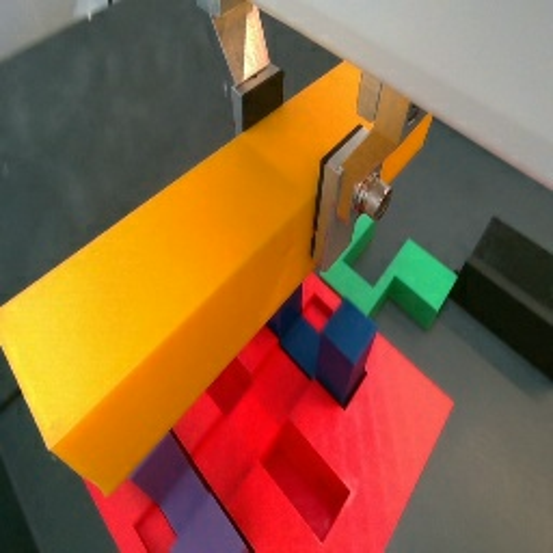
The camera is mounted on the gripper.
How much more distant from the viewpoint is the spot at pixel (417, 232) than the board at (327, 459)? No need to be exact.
Something like 7 inches.
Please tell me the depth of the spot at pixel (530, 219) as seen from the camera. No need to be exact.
17 inches or so.
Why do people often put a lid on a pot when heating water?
A lid keeps heat in, so the water boils faster.
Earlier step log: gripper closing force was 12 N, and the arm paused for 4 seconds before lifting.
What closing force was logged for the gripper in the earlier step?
The logged closing force was 12 N.
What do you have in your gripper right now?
A long yellow-orange block.
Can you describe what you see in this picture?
A gripper holds a long yellow-orange block above a red board with recesses and blue and purple pieces, with a green piece and a black block nearby on a dark surface.
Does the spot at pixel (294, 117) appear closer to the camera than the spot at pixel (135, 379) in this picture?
No
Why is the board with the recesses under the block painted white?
It isn't white; it's red.
